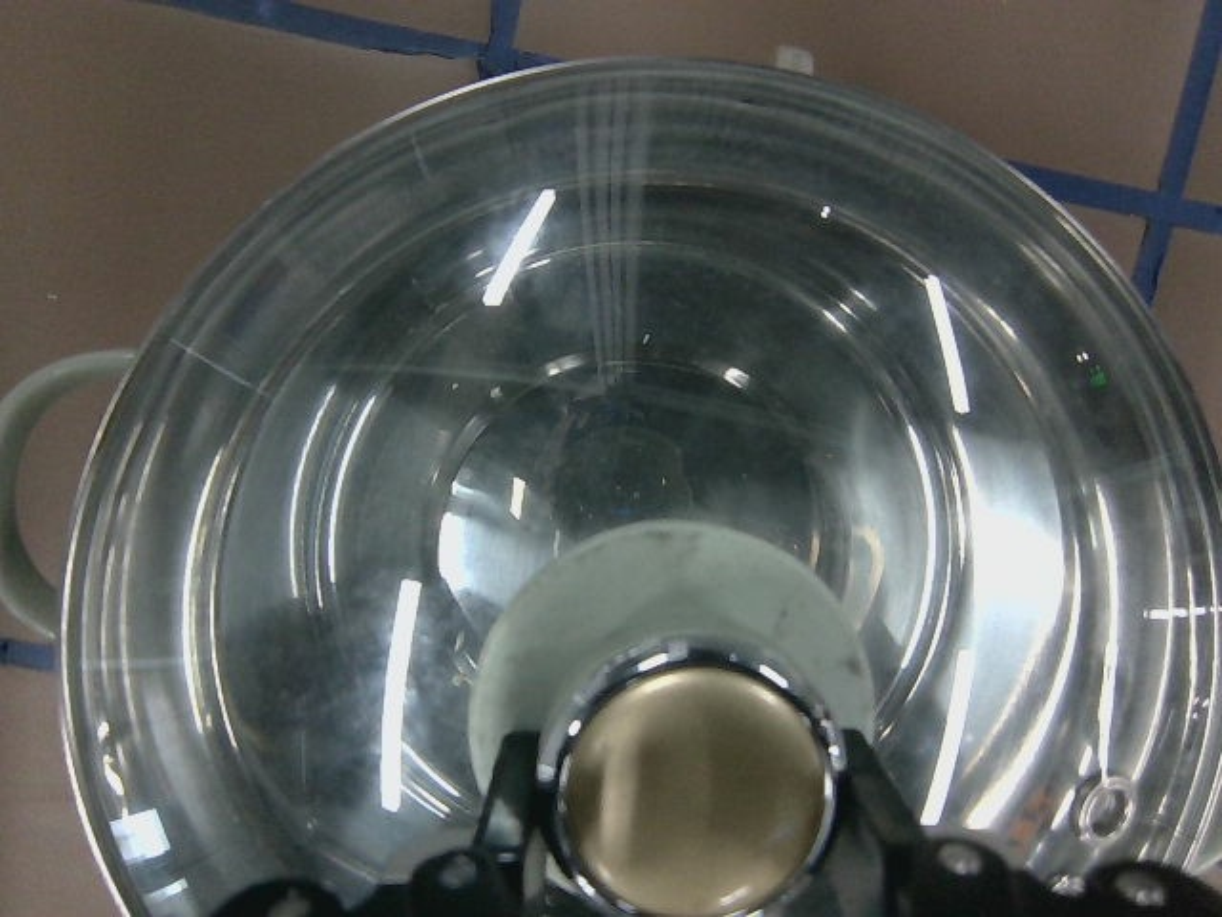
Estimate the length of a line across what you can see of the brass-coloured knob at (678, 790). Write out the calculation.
Real span ≈ 4.2 cm
Edges: (562, 790), (835, 790)
Span in pixels = 835 - 562 = 273 px
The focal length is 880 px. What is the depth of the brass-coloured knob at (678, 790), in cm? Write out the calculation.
Depth = focal length · real span / span in pixels = 880 · 4.2 / 273 = 13.5 cm
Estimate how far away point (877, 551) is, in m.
0.264
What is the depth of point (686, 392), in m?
0.266
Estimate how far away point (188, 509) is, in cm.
19.0
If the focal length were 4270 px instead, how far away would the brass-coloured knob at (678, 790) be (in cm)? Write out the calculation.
Depth = focal length · real span / span in pixels = 4270 · 4.2 / 273 = 65.7 cm
